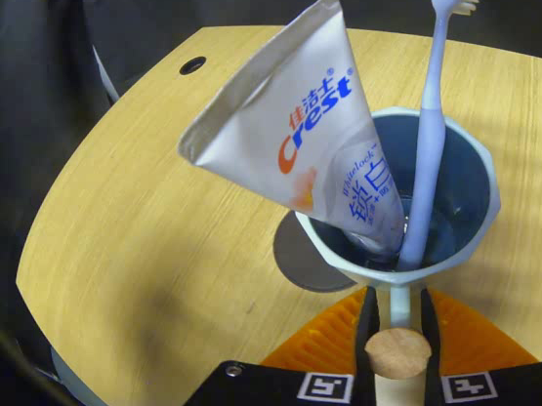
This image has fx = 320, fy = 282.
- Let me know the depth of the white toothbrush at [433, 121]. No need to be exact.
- Around 10 cm
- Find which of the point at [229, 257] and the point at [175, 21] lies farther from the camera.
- The point at [175, 21]
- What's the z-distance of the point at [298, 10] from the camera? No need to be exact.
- Around 41 cm
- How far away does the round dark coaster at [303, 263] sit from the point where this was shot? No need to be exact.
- Around 22 cm
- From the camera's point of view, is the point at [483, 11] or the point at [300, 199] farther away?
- The point at [483, 11]
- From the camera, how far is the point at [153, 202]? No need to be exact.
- Around 32 cm
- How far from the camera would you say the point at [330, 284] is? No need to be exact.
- Around 21 cm
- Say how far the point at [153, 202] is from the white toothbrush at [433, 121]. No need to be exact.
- Around 29 cm
